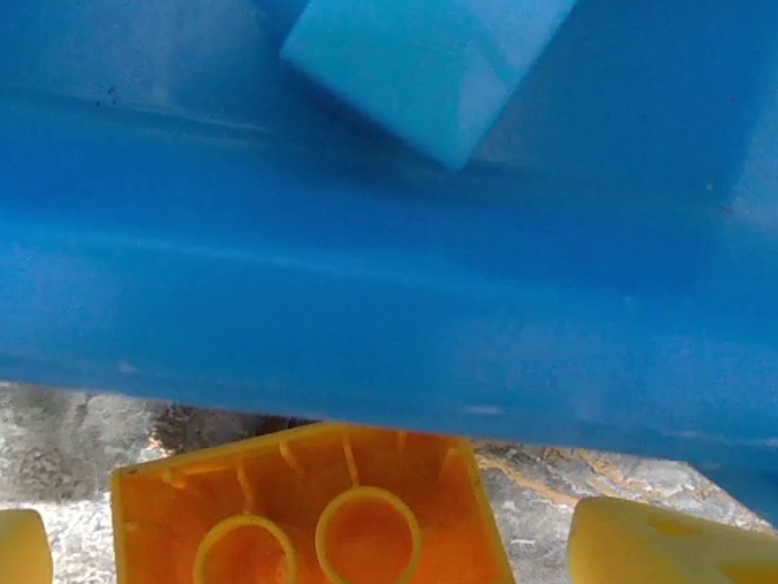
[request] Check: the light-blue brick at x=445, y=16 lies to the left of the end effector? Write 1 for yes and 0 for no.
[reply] 0
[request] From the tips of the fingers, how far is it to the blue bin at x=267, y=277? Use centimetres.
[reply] Approximately 6.6 centimetres
